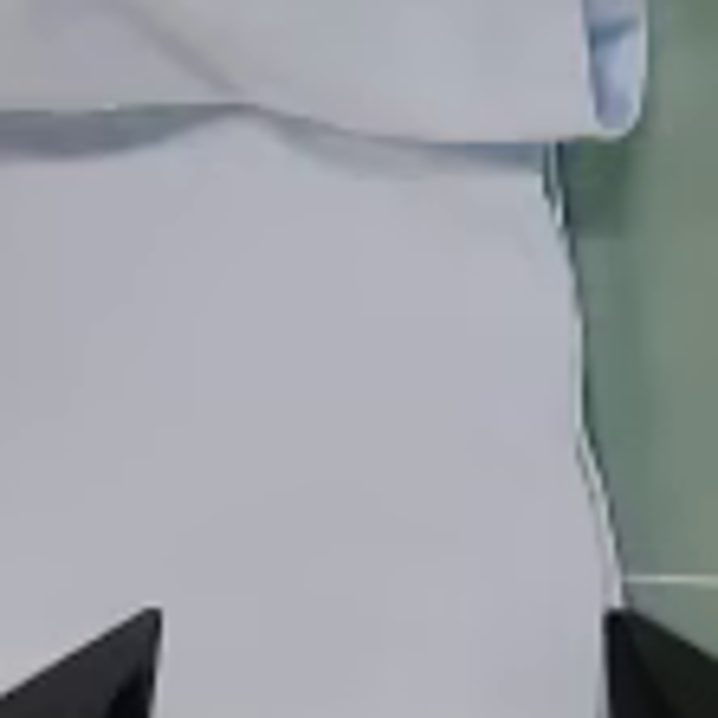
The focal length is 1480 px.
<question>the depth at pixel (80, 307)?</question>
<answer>Roughly 328mm.</answer>
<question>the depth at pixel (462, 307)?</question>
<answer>Roughly 283mm.</answer>
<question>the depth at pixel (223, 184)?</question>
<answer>Roughly 299mm.</answer>
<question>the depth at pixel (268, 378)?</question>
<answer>Roughly 310mm.</answer>
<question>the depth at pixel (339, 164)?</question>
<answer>Roughly 285mm.</answer>
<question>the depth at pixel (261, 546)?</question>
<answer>Roughly 327mm.</answer>
